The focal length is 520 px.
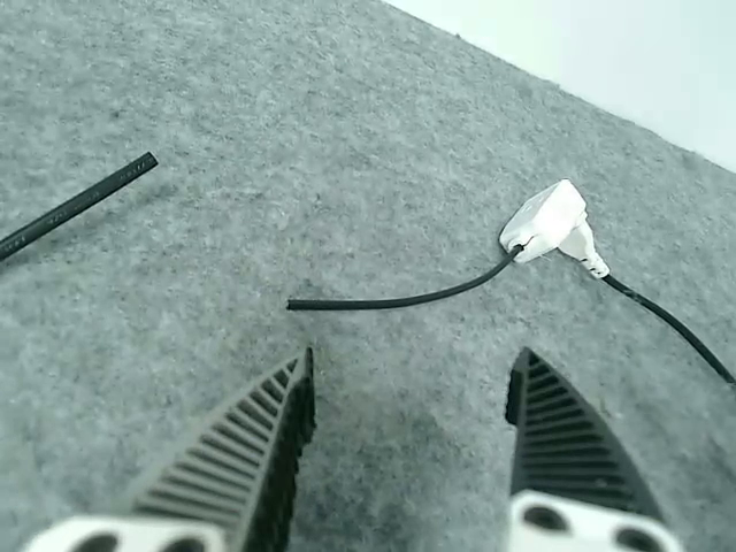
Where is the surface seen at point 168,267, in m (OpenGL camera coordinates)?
(-0.072, 0.004, -0.190)

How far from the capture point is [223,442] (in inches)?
3.49

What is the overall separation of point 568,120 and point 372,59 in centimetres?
16.6

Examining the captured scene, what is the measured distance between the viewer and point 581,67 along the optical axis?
1.334ft

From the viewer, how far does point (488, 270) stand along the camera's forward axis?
0.264 metres

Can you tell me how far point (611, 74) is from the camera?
0.410m

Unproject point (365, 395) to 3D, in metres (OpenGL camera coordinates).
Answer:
(0.000, -0.044, -0.195)

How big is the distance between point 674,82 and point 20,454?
480mm

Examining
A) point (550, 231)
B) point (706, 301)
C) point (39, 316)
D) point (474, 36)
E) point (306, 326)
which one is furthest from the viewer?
point (474, 36)

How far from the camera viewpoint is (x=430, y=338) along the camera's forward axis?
0.224m

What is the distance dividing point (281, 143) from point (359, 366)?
0.117m

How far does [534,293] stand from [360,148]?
11.8 centimetres

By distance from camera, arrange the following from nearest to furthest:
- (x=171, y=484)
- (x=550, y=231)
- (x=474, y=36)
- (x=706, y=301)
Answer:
(x=171, y=484)
(x=550, y=231)
(x=706, y=301)
(x=474, y=36)

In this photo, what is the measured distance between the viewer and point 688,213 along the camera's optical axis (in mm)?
393

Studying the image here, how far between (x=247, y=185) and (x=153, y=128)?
0.046 m

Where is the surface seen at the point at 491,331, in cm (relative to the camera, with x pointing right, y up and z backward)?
(5.9, -2.5, -24.2)

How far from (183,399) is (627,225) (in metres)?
0.304

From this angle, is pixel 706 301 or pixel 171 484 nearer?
pixel 171 484

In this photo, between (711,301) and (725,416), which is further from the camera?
(711,301)

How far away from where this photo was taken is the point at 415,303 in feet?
0.754

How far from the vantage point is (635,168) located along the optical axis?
397 millimetres

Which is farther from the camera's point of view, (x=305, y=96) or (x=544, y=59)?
(x=544, y=59)

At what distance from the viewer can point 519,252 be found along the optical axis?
0.259 m
